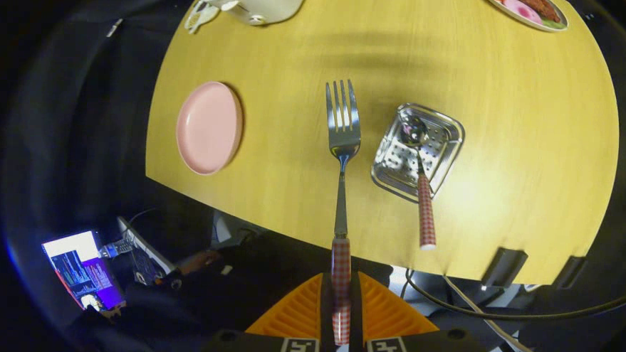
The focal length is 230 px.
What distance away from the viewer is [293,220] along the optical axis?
40.8cm

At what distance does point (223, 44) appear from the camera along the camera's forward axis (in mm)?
439

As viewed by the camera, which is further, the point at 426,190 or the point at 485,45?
the point at 485,45

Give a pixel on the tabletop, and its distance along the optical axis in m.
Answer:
(522, 156), 0.232 m

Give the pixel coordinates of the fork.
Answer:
(342, 156)

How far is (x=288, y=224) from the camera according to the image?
0.414m

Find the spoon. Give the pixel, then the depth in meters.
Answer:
(421, 183), 0.210 meters

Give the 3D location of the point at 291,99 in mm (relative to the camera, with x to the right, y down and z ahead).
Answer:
(-39, -150, 377)

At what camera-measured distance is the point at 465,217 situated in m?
0.282

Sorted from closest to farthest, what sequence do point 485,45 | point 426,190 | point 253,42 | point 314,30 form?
point 426,190 → point 485,45 → point 314,30 → point 253,42

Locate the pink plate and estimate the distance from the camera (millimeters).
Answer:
[209,128], 461 millimeters

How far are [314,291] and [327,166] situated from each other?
0.267 metres

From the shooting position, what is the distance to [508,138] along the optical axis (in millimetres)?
239

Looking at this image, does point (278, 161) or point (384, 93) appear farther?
point (278, 161)

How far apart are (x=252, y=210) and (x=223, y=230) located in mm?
1358

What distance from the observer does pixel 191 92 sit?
49.0 centimetres

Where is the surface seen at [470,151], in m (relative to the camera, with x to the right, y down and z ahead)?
(0.216, -0.042, 0.269)

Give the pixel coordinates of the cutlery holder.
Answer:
(399, 165)

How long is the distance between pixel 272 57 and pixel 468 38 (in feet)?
1.130

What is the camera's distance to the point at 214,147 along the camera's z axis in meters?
0.460

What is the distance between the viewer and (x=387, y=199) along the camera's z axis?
1.084 ft

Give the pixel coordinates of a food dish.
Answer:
(520, 0)

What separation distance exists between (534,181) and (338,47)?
1.291 feet
